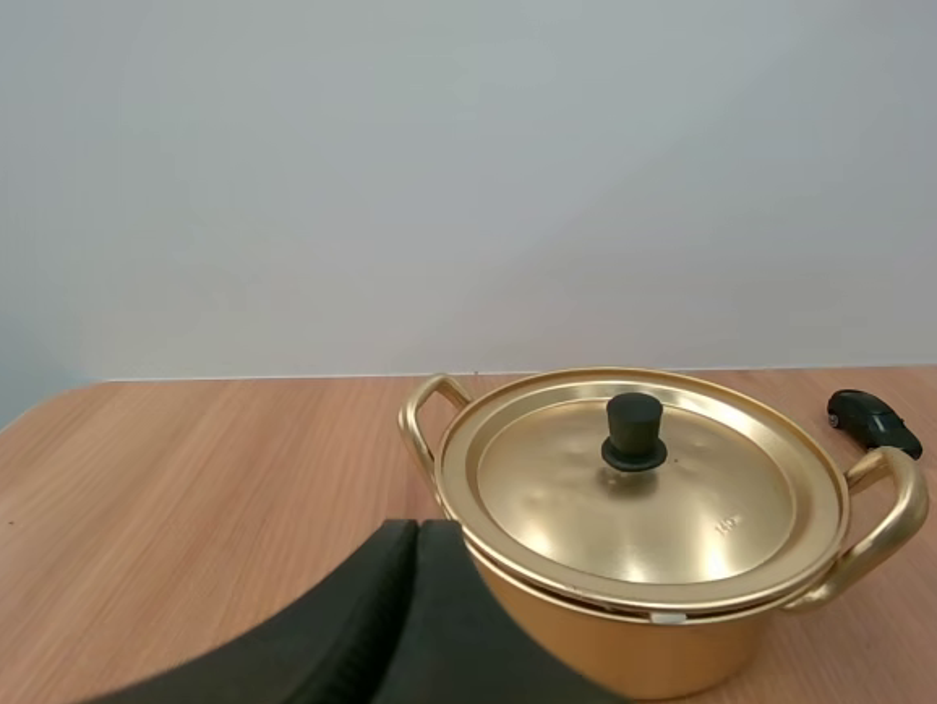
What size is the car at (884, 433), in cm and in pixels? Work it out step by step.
True span ≈ 6.4 cm
Edge pixels: (832, 395), (918, 458)
Apparent span = √((918 − 832)² + (458 − 395)²) = 107 px
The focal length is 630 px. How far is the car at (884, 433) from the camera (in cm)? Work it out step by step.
Distance = focal length × true span ÷ apparent span = 630 × 6.4 ÷ 107 = 37.7 cm
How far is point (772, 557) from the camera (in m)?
0.22
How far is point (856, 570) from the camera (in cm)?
22.2
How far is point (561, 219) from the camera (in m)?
0.45
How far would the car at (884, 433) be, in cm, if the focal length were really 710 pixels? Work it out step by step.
Distance = focal length × true span ÷ apparent span = 710 × 6.4 ÷ 107 = 42.5 cm
